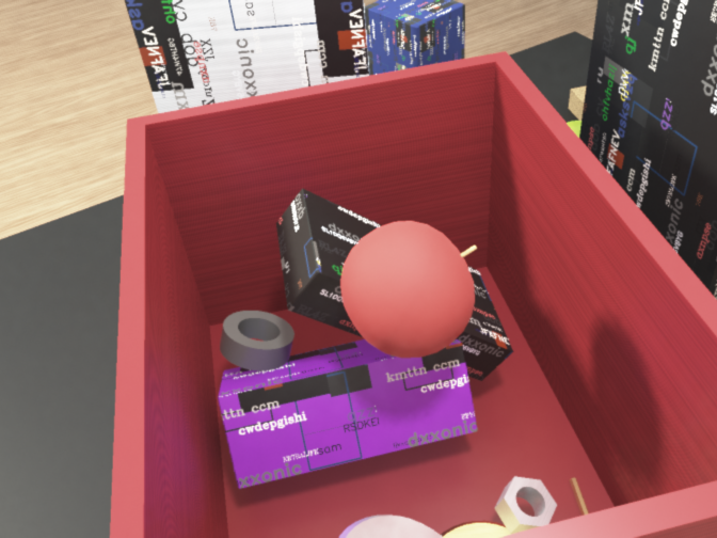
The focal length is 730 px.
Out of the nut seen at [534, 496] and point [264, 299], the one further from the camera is point [264, 299].
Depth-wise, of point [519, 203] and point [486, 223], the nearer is point [519, 203].
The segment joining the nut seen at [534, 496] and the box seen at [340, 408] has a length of 14.3 centimetres.
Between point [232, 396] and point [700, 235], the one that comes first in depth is point [232, 396].
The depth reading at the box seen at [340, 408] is 51.4 centimetres.
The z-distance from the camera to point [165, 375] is 41.9 centimetres.
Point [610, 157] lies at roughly 67.2 centimetres from the camera.
